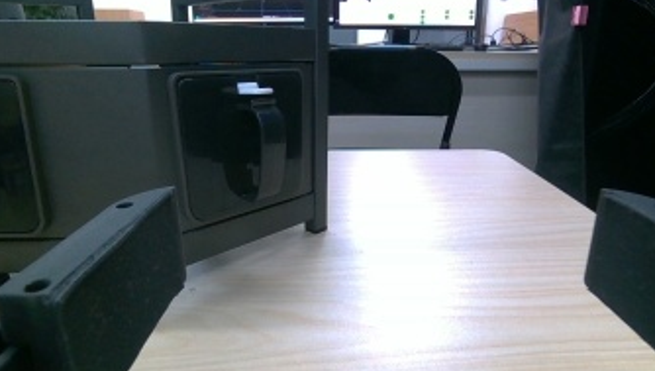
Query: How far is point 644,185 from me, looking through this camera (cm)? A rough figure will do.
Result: 121 cm, roughly.
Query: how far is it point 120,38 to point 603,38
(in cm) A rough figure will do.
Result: I get 144 cm.
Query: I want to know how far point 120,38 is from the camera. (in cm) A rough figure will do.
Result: The camera is 15 cm from point 120,38.
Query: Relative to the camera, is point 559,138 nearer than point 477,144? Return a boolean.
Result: true
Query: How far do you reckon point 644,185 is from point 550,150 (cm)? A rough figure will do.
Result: That's roughly 28 cm.
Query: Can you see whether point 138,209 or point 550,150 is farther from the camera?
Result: Farther: point 550,150
